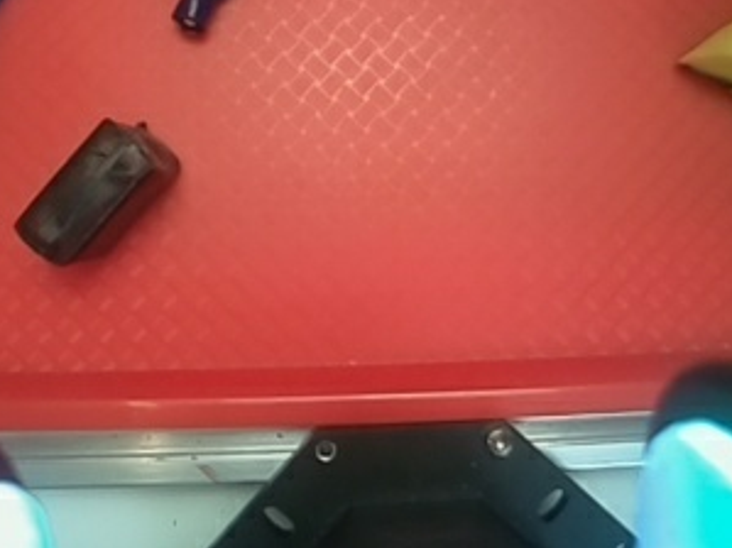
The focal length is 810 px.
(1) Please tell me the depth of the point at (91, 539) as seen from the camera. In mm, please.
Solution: 298mm
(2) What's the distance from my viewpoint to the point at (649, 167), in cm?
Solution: 30.3cm
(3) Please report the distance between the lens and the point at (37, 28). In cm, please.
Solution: 29.4cm
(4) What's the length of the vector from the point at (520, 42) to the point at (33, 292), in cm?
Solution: 20.5cm
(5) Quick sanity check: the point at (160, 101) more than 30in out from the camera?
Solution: no
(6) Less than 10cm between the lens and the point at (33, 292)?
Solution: no
